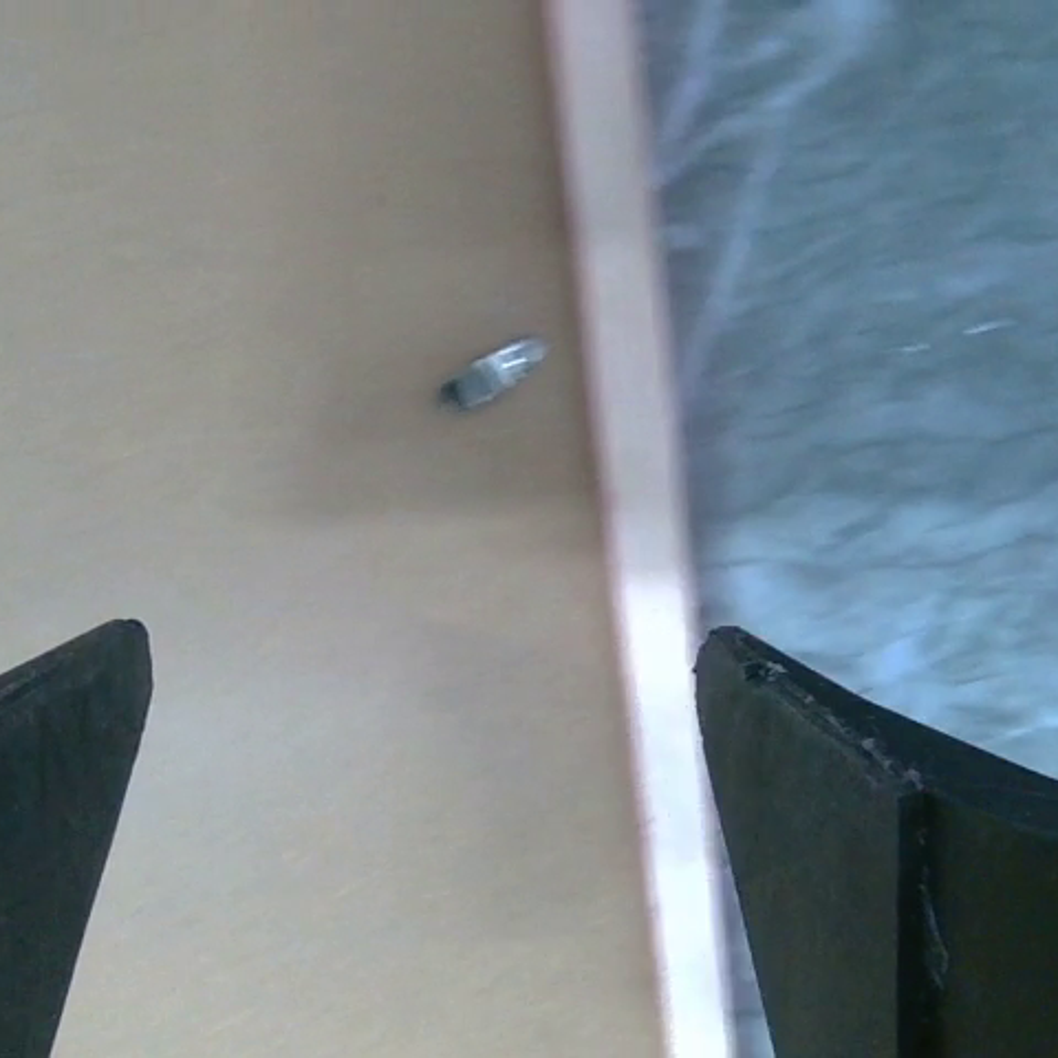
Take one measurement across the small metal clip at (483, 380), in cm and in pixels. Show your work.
Real size ~ 2.4 cm
Opposite edges: (446, 403), (544, 344)
Apparent size = sqrt((544 - 446)**2 + (403 - 344)**2) = 114 px
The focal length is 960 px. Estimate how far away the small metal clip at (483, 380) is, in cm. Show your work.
Depth = focal length * real size / apparent size = 960 * 2.4 / 114 = 20.2 cm
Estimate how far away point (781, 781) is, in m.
0.110
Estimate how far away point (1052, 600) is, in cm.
21.1
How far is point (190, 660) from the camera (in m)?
0.219
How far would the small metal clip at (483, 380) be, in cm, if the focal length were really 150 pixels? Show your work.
Depth = focal length * real size / apparent size = 150 * 2.4 / 114 = 3.2 cm
